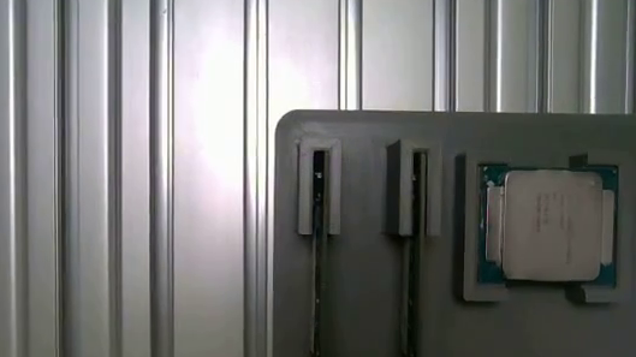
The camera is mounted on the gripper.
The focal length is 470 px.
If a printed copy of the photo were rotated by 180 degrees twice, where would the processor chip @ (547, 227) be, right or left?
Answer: right
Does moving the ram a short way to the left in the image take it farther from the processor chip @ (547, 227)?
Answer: yes
